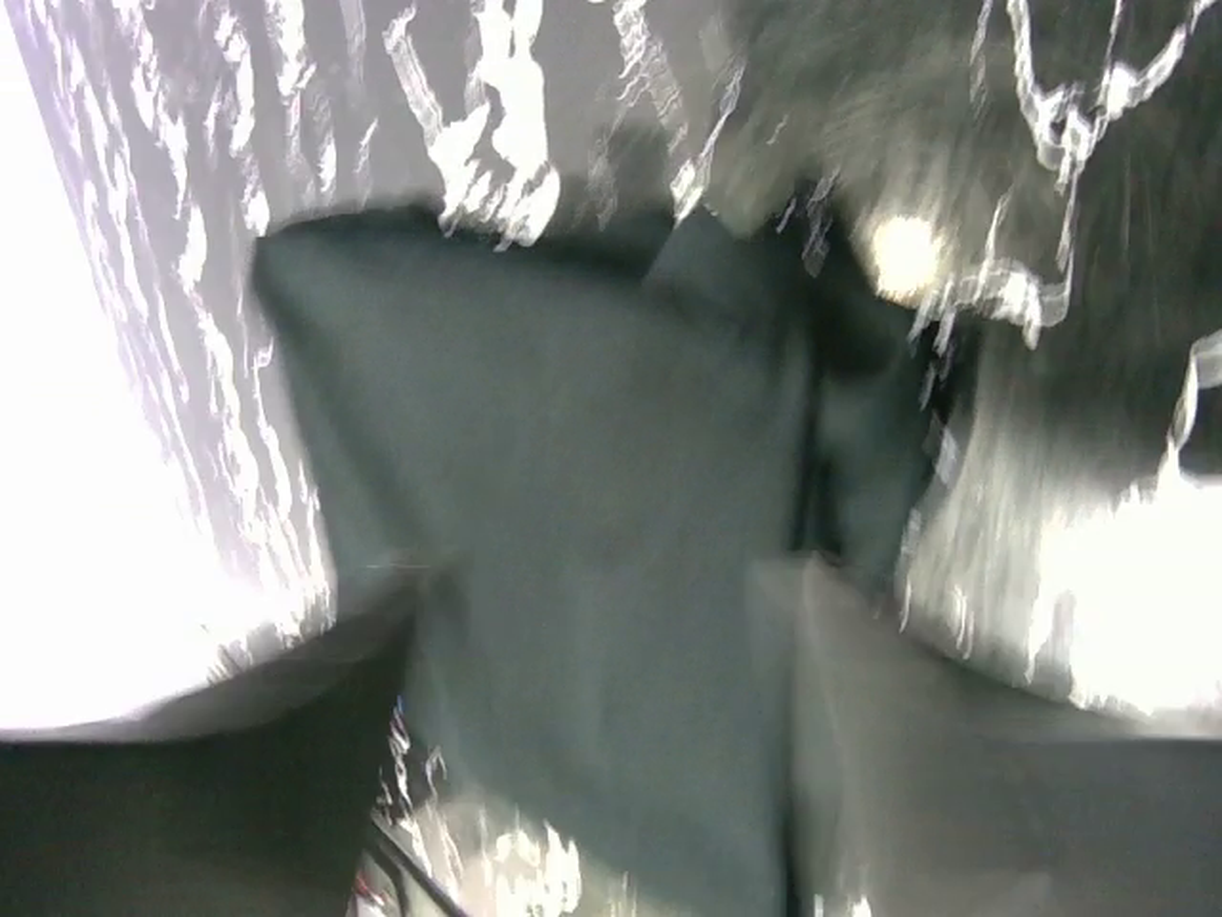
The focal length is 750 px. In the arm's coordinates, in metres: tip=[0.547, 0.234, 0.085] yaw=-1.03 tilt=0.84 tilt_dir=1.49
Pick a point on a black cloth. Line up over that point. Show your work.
Black cloth: pixel (569, 415)
Going straight down, the gripper lands at: (781, 464)
Error right in the image ≈ -0.077 m
Error up in the image ≈ -0.005 m, ignoring height (the point only appears above the landing spot because of the viewpoint)
Image right, in the arm's axes = (cos(yaw), sin(yaw)) = (cos(-1.03), sin(-1.03)) = (0.515, -0.857)
Image up, in the arm's axes = (-sin(yaw), cos(yaw)) = (0.857, 0.515)
Move = error right · image right + error up · image up = -0.077 · (0.515, -0.857) + (-0.005) · (0.857, 0.515) = (-0.044, 0.063) m
Target = tip + move = (0.547, 0.234) + (-0.044, 0.063) = (0.503, 0.297) m
Length of the move = √((-0.044)² + 0.063²) = 0.077 m
Lined up already (within 0.02 m)? 0.077 ≥ 0.02, so no
